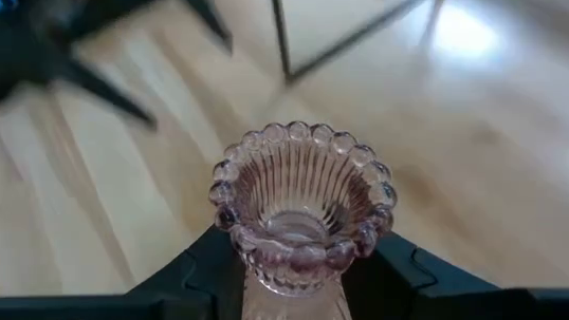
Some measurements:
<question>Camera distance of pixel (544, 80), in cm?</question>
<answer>27.3</answer>
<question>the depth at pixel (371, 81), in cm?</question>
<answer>29.4</answer>
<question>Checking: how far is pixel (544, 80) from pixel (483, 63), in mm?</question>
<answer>43</answer>
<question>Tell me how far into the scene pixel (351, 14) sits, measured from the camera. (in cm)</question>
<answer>34.6</answer>
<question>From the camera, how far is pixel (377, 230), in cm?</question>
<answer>8.0</answer>
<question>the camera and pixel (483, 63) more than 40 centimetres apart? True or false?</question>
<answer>false</answer>
